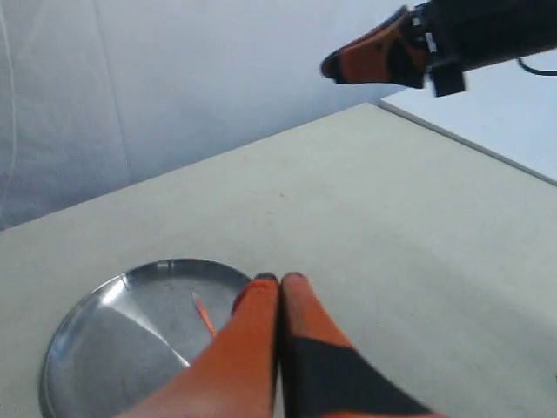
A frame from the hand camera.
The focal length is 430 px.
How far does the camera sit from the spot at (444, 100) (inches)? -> Depth: 42.2 in.
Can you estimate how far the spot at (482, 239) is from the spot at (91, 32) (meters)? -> Best guess: 0.703 m.
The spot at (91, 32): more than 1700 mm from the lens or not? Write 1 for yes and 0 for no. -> 0
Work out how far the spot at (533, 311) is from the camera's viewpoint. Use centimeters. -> Close to 56.9 cm.
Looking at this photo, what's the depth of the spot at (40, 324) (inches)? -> 19.8 in from the camera.
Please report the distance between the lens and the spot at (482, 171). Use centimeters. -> Approximately 85.3 cm.
